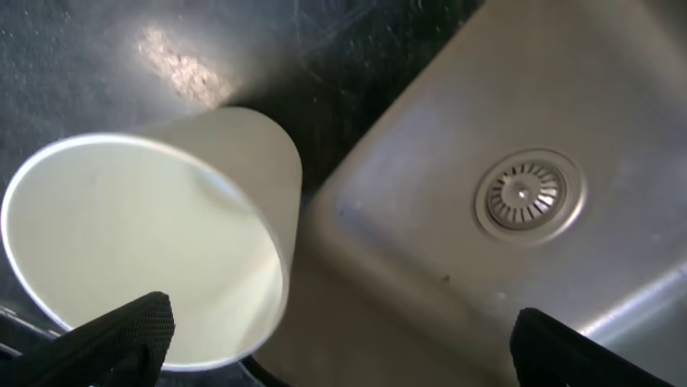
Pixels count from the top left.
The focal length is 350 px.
Give me the range from the camera to the spot at pixel (613, 333). Roughly is fine.
Roughly 8in.
distance from camera to the spot at pixel (593, 355)? Roughly is fine.
3in or so.
distance the spot at pixel (487, 227) and the spot at pixel (593, 355)
Roughly is fine.
Looks like 5in.
what's the real distance the spot at pixel (613, 333) to the spot at pixel (586, 304)
Roughly is fine.
Around 1in.
